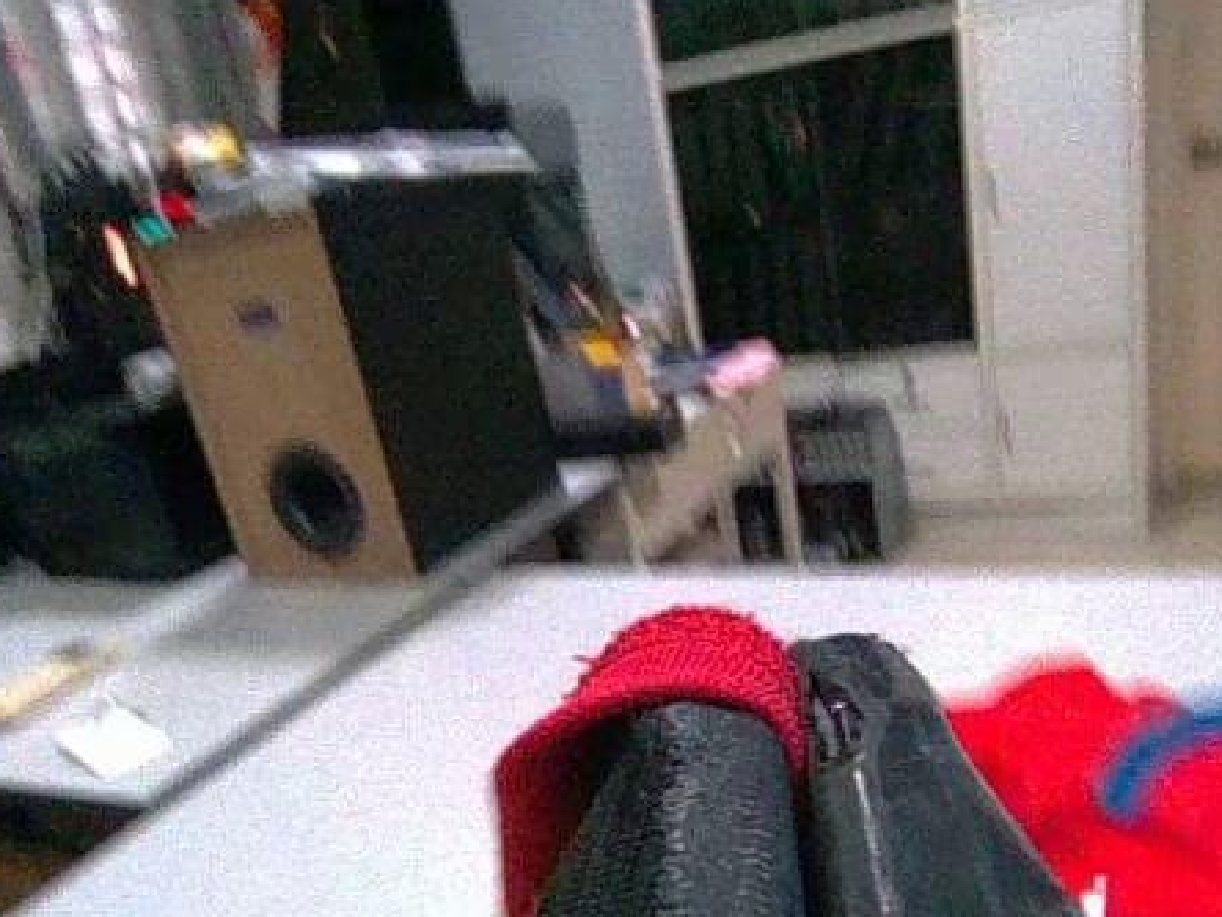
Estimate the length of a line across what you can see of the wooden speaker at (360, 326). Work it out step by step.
Real size ≈ 32.5 cm
Endpoints: (317, 193), (436, 559)
Size in pixels = √((436 - 317)² + (559 - 193)²) = 385 px
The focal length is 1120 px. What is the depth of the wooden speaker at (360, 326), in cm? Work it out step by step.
Depth = focal length · real size / size in pixels = 1120 · 32.5 / 385 = 94.5 cm
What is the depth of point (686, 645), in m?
0.083
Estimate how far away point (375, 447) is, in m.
0.968
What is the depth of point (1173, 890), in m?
0.432
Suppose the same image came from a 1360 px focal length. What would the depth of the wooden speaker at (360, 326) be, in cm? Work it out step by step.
Depth = focal length · real size / size in pixels = 1360 · 32.5 / 385 = 114.8 cm
